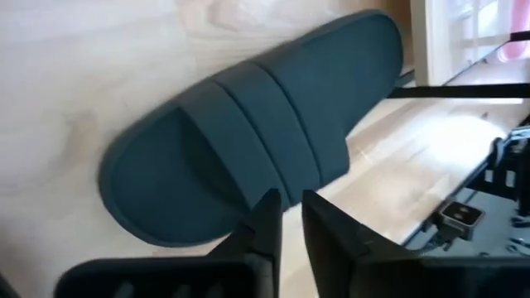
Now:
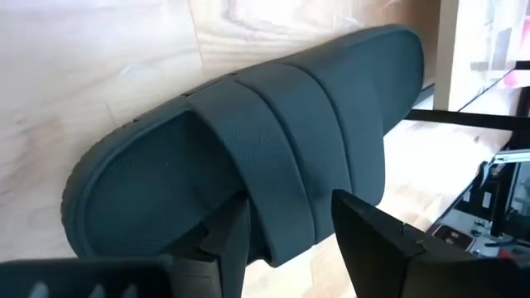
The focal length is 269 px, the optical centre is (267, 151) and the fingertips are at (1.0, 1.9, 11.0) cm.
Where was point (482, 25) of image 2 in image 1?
[458, 4]
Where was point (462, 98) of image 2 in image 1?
[445, 73]
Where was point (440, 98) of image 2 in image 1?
[420, 75]
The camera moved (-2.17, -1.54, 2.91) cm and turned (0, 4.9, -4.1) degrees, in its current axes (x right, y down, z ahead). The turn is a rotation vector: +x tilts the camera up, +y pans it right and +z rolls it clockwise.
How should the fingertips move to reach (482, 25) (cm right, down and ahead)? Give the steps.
Same point in image 1: (458, 4)
Lens distortion: small
With the camera's turn undone = (458, 4) rotated by (0, -4.9, 4.1) degrees = (435, 25)
Shift in x = 435 - 482 = -47 px
Pixels from centre = 435 - 267 = 168 px
Depth = (focal length × move right - pixels from centre × move ahead) / shift = (269 × (-2.17) - 168 × 2.91) / (-47) = (-583.73 - 488.88) / (-47) = -1072.61 / (-47) = 22.8 cm
Right of the camera ≈ 18.5 cm
Down from the camera ≈ -10.9 cm
Offset = (right, down, depth) - fingertips = (18.5, -10.9, 22.8) - (1.0, 1.9, 11.0) = (17.5, -12.8, 11.8) cm
Would the fingertips close on that exact spot? no
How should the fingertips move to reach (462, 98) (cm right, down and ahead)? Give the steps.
Same point in image 1: (445, 73)
Lens distortion: small
With the camera's turn undone = (445, 73) rotated by (0, -4.9, 4.1) degrees = (418, 88)
Shift in x = 418 - 462 = -44 px
Pixels from centre = 418 - 267 = 151 px
Depth = (focal length × move right - pixels from centre × move ahead) / shift = (269 × (-2.17) - 151 × 2.91) / (-44) = (-583.73 - 439.41) / (-44) = -1023.14 / (-44) = 23.3 cm
Right of the camera ≈ 17.2 cm
Down from the camera ≈ -4.7 cm
Offset = (right, down, depth) - fingertips = (17.2, -4.7, 23.3) - (1.0, 1.9, 11.0) = (16.2, -6.6, 12.3) cm
Would the fingertips close on that exact spot? no
